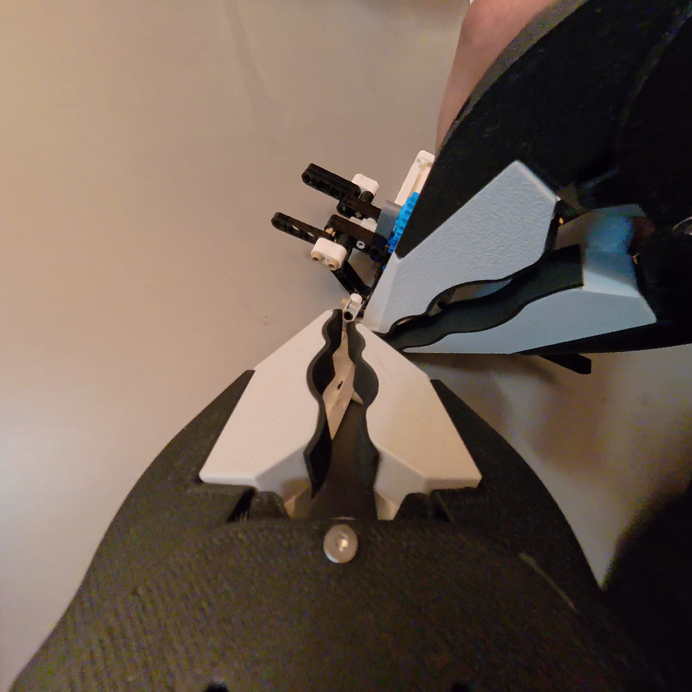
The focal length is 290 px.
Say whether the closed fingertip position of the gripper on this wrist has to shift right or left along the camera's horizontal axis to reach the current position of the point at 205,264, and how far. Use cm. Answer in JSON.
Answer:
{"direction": "left", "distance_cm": 7.4}

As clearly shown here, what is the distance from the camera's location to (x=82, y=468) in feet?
0.373

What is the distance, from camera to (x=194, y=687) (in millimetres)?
36

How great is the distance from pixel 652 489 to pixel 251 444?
0.928 ft

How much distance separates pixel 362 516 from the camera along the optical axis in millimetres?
140

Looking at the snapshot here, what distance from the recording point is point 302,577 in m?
0.046

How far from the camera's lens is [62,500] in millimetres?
109

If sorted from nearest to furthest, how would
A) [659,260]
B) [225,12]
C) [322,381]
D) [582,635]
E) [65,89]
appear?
[582,635] < [659,260] < [322,381] < [65,89] < [225,12]

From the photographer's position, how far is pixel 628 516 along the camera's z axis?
7.48 inches

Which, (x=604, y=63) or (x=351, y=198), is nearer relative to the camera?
(x=604, y=63)

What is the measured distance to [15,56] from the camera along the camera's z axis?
0.152m

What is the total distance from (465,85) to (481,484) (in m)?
0.096

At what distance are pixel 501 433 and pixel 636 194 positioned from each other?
0.154 meters

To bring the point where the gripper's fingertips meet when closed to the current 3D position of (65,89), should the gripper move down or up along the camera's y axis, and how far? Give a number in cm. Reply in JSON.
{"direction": "up", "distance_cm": 12.3}

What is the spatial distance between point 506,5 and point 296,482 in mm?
113

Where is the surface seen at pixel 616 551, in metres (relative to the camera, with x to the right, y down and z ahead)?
(0.167, 0.127, 0.179)

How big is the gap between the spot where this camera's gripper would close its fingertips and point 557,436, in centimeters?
16.2

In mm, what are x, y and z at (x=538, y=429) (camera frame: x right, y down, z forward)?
(125, 54, 188)

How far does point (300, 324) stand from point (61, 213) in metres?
0.123

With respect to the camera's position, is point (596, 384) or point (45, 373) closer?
point (45, 373)

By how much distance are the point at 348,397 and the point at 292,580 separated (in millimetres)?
110

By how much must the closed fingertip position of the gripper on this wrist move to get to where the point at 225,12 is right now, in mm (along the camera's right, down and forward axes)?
(-86, -224, 55)

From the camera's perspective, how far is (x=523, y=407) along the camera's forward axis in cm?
19.0

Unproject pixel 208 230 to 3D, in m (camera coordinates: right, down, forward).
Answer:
(-0.075, -0.063, 0.158)

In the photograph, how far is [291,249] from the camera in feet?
0.559

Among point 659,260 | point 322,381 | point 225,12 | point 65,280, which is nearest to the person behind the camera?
point 659,260

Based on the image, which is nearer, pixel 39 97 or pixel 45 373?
pixel 45 373
